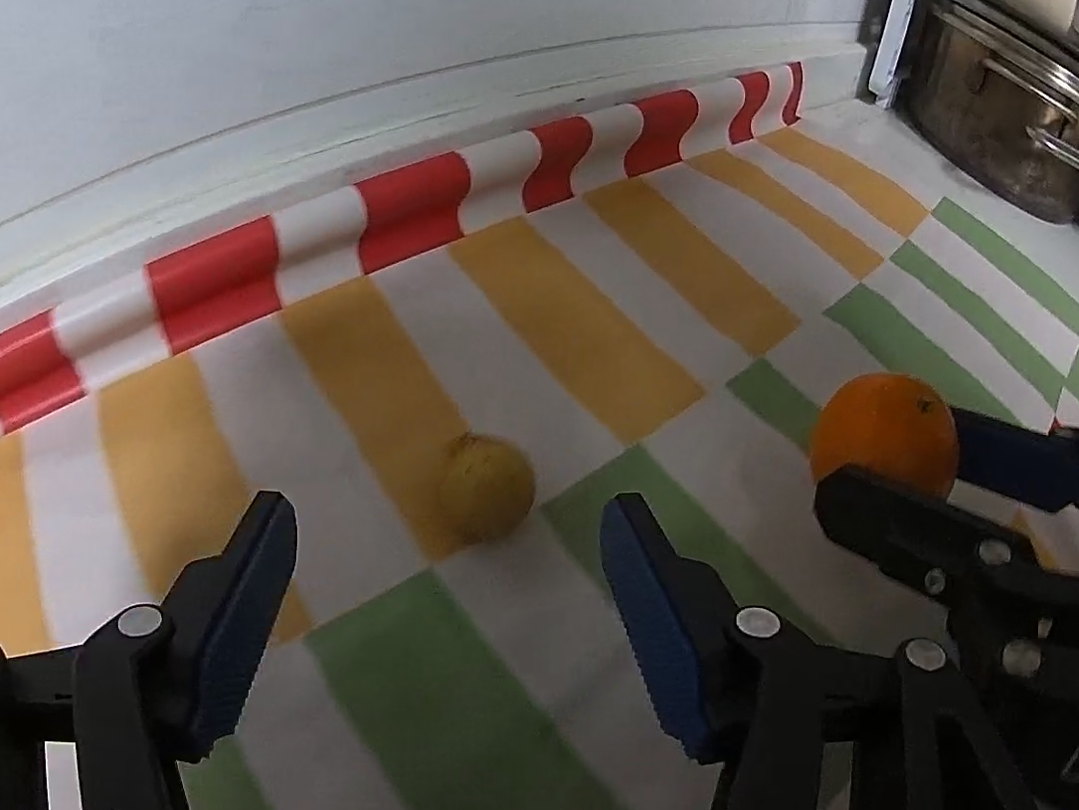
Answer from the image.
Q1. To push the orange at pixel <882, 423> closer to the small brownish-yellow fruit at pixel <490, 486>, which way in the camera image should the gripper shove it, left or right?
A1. left

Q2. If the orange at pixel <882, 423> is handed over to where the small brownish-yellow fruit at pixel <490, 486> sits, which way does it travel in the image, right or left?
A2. left

